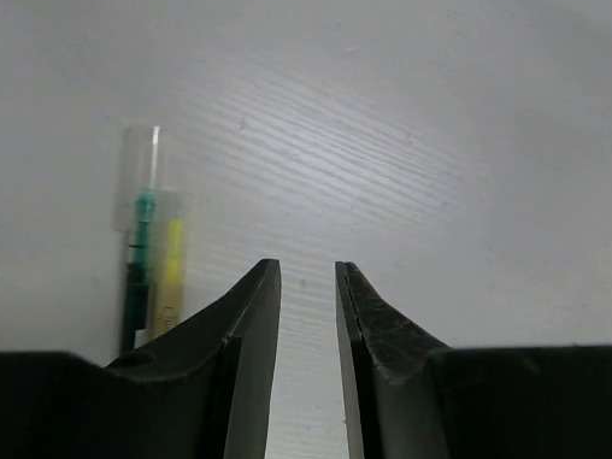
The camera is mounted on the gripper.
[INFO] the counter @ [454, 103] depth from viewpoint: 256 mm.
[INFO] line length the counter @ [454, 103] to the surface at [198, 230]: 155 mm.
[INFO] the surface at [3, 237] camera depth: 184 mm.
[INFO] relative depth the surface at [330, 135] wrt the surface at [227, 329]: 139 mm.
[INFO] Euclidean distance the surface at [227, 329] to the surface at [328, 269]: 143 mm.
